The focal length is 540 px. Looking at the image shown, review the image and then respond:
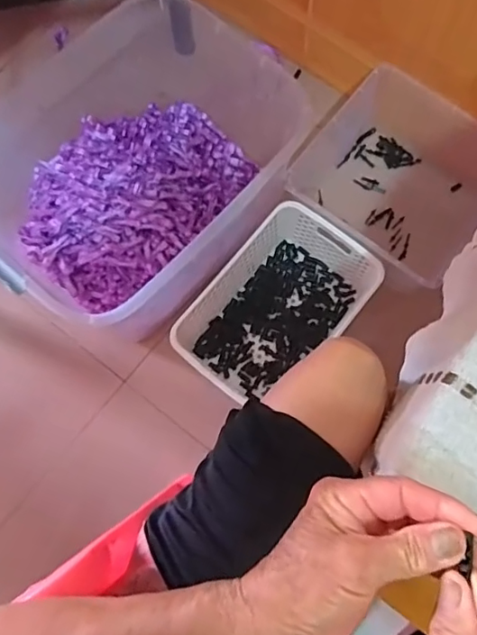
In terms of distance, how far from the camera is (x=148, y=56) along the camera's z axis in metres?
1.032

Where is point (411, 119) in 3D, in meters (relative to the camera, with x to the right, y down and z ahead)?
(0.336, -0.385, 1.021)

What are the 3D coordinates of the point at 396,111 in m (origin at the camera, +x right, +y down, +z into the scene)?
(0.308, -0.403, 1.031)

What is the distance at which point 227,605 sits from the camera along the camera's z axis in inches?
11.60

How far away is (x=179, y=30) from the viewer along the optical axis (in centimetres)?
99.3

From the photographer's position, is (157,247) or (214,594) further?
(157,247)

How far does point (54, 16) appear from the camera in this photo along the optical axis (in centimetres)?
107.4

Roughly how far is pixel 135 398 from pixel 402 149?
670 mm

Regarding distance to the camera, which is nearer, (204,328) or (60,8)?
(204,328)

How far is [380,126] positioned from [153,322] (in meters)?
0.568

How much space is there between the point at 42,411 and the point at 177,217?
395mm

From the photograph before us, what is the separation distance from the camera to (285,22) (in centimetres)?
101.4

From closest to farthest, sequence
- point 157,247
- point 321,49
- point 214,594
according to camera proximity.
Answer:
1. point 214,594
2. point 157,247
3. point 321,49

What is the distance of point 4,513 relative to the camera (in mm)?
884

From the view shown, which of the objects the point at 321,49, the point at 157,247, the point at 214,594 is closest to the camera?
the point at 214,594

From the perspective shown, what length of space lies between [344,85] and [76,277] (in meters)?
0.614

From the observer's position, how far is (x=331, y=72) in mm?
1017

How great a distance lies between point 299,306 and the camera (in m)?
0.934

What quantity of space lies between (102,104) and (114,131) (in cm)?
18.5

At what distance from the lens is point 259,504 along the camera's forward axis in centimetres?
44.5

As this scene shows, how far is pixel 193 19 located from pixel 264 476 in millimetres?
852

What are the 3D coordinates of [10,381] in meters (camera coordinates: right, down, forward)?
(-0.390, 0.109, 0.965)

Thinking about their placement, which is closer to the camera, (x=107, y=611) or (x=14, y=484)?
(x=107, y=611)
